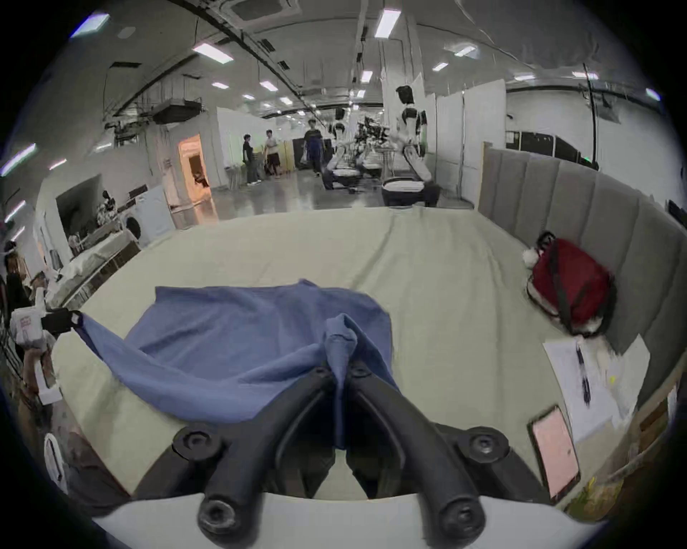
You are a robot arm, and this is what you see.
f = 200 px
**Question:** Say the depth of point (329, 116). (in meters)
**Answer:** 5.836 m

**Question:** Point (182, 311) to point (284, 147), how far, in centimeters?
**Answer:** 754.0 cm

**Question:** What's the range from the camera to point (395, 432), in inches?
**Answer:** 2.5 in

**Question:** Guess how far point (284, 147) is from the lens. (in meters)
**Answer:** 6.116 m

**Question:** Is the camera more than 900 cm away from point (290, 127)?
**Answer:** No

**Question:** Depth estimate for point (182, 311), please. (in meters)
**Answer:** 0.391 m

